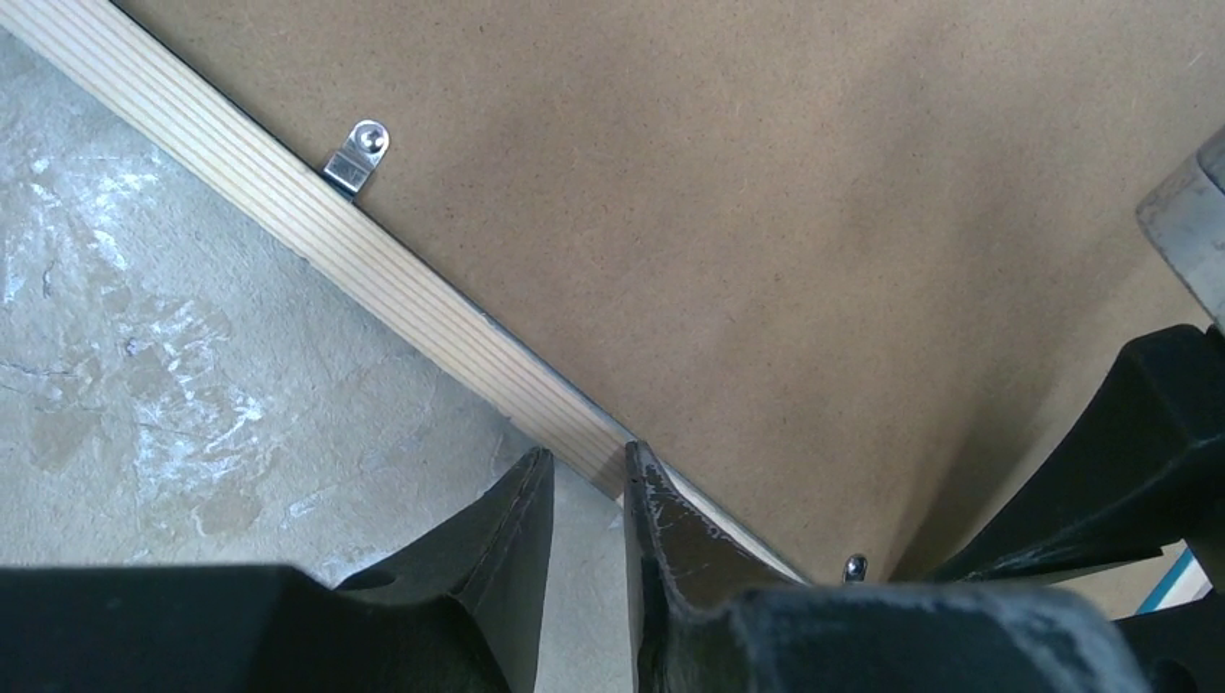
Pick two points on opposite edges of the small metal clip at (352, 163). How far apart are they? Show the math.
Actual size ≈ 1.7 cm
Opposite edges: (335, 187), (382, 124)
Size in pixels = sqrt((382 - 335)^2 + (187 - 124)^2) = 79 px
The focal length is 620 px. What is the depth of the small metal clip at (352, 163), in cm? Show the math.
Distance = focal length * actual size / size in pixels = 620 * 1.7 / 79 = 13.3 cm
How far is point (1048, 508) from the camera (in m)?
0.139
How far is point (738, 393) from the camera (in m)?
0.169
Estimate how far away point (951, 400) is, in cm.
18.7
